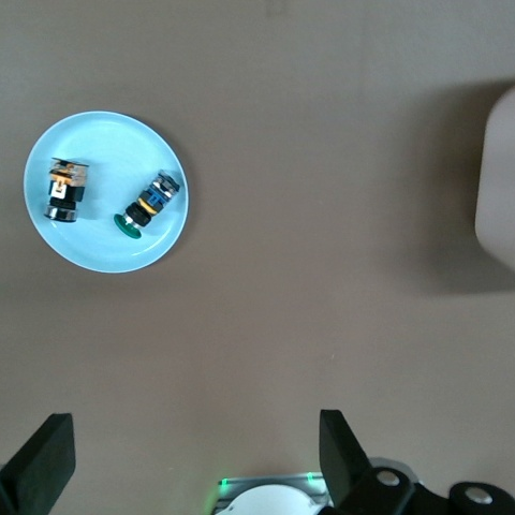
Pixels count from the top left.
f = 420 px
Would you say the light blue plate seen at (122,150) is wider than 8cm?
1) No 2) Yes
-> 2)
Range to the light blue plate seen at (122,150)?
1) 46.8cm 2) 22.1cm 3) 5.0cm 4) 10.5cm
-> 1)
